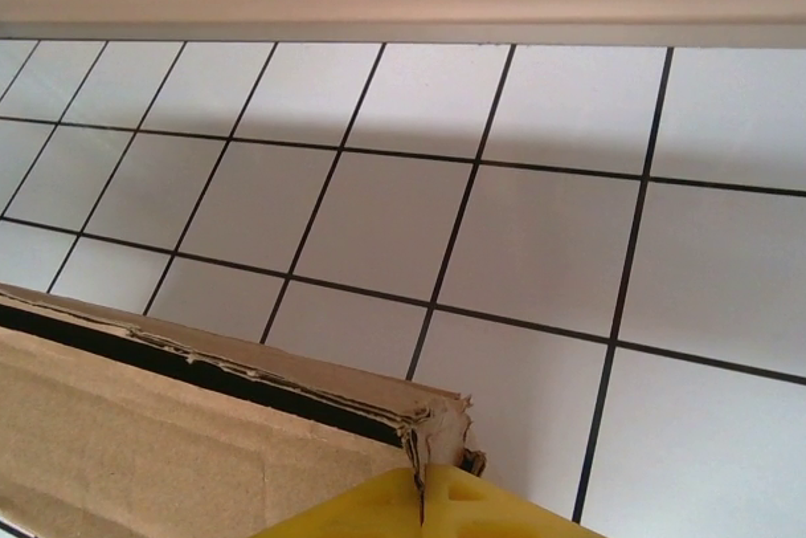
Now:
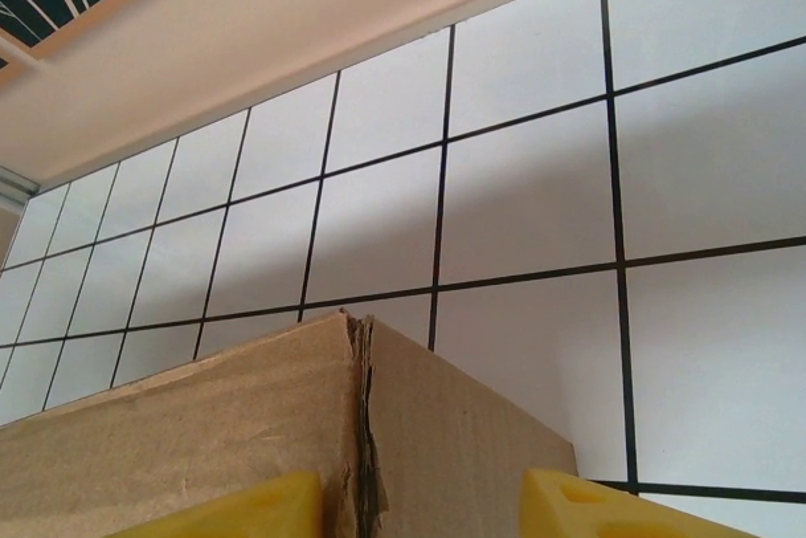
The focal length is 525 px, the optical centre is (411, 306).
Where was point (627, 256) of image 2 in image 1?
[619, 336]
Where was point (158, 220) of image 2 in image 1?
[142, 126]
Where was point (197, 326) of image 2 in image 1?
[167, 258]
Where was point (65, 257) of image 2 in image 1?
[17, 126]
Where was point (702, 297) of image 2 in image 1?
[674, 396]
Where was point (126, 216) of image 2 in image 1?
[104, 107]
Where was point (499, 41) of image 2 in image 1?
[555, 81]
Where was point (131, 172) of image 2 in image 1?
[120, 60]
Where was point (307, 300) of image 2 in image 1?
[296, 272]
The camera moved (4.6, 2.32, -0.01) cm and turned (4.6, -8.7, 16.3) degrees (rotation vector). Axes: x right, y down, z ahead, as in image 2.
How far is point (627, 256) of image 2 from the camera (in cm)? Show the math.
Same point in image 1: (619, 336)
Lens distortion: small
With the camera's turn undone = (619, 336) rotated by (-4.6, 8.7, -16.3) degrees = (724, 305)
Disparity in x = 724 - 627 = 97 px
Pixels from centre = 724 - 411 = 313 px
Depth = (focal length * move right - pixels from centre * move ahead) / disparity = (525 * 4.6 - 313 * (-0.01)) / 97 = (2415 - (-3.13)) / 97 = 2418.13 / 97 = 24.9 cm
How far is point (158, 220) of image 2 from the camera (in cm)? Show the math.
Same point in image 1: (142, 126)
Lens distortion: small
With the camera's turn undone = (142, 126) rotated by (-4.6, 8.7, -16.3) degrees = (209, 246)
Disparity in x = 209 - 158 = 51 px
Pixels from centre = 209 - 411 = -202 px
Depth = (focal length * move right - pixels from centre * move ahead) / disparity = (525 * 4.6 - (-202) * (-0.01)) / 51 = (2415 - 2.02) / 51 = 2412.98 / 51 = 47.3 cm
